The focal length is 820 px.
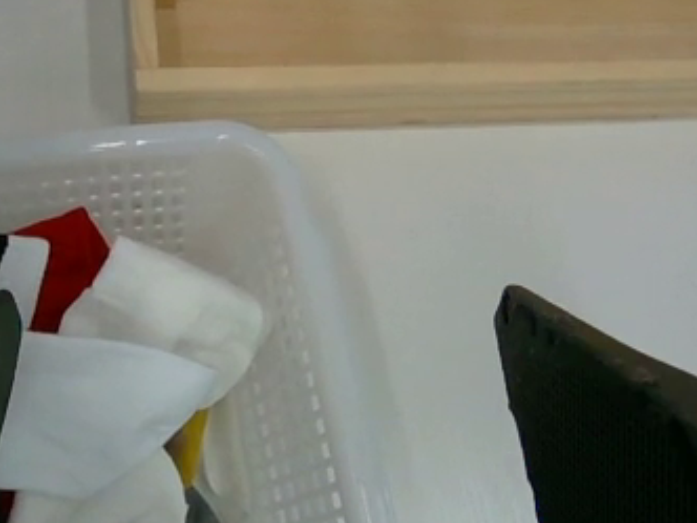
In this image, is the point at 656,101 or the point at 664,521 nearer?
the point at 664,521

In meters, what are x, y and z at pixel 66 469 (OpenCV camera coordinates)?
(-0.118, 0.087, 0.336)

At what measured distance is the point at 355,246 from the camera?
1.632 ft

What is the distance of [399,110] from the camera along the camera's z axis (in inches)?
20.23

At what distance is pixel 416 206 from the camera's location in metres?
0.517

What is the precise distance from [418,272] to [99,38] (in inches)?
9.86

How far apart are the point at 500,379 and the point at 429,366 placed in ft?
0.139

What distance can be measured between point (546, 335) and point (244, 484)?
0.313 meters

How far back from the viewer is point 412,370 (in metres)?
0.477

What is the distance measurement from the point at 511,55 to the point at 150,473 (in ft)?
1.237

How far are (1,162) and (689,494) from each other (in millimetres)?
335

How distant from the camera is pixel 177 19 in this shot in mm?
521

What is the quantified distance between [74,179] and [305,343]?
0.440 feet

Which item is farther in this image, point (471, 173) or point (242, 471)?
point (471, 173)

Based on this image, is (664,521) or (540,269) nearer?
(664,521)

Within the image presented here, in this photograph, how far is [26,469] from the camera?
330mm

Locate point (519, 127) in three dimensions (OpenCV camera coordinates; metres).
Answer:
(0.112, -0.090, 0.558)

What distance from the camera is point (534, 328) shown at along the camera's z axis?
5.25 inches

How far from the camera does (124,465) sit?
34.6cm

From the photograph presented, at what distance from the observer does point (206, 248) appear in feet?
1.443

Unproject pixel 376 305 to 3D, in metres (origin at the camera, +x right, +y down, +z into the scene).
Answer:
(0.015, 0.025, 0.487)

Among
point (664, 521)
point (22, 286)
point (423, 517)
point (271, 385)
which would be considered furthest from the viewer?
point (423, 517)

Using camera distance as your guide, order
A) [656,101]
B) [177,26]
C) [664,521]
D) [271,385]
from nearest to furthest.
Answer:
[664,521] < [271,385] < [177,26] < [656,101]
